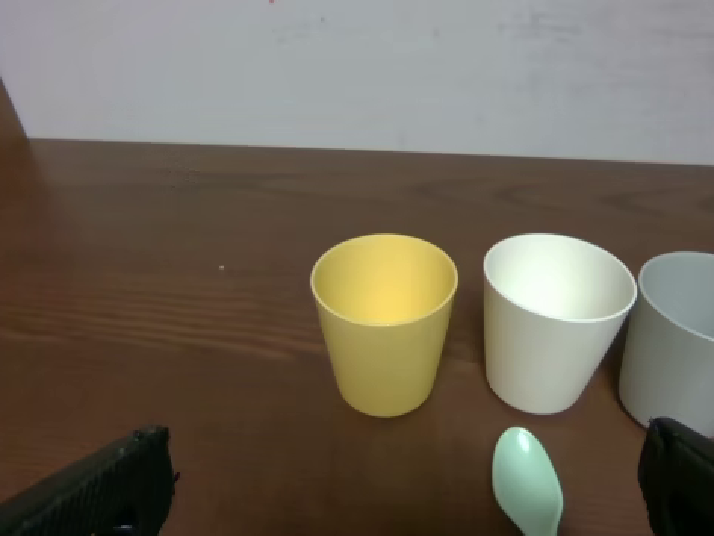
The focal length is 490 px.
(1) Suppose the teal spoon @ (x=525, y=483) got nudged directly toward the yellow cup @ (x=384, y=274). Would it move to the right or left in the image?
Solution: left
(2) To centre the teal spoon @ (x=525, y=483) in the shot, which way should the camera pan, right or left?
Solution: right
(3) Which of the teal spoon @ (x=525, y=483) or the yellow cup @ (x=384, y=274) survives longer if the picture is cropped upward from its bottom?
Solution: the yellow cup
